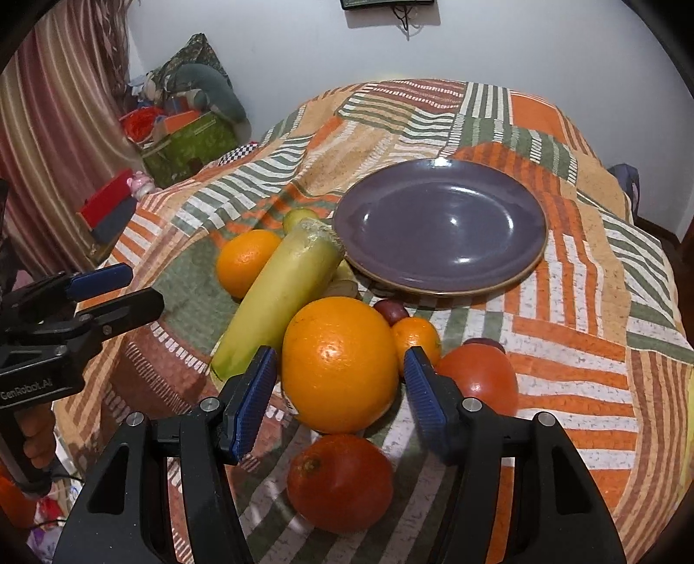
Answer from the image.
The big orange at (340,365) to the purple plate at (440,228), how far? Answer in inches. 6.5 in
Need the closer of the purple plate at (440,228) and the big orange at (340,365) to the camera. the big orange
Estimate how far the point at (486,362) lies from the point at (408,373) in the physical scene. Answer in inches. 1.4 in
